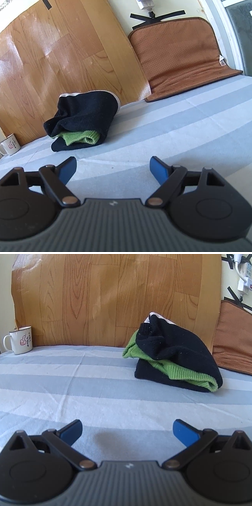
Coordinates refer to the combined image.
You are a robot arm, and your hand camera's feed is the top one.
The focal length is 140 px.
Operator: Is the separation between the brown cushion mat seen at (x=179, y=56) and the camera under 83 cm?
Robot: yes
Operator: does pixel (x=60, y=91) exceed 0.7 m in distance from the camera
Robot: no
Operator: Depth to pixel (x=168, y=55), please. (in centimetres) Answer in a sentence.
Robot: Pixel (x=168, y=55) is at a depth of 44.9 cm.
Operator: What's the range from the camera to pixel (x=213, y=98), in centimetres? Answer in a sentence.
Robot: From the viewpoint of this photo, pixel (x=213, y=98) is 27.6 cm away.
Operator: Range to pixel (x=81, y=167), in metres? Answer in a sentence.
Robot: Pixel (x=81, y=167) sits 0.236 m from the camera.
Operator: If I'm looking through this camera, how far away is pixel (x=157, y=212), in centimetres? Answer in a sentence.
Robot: Pixel (x=157, y=212) is at a depth of 5.0 cm.
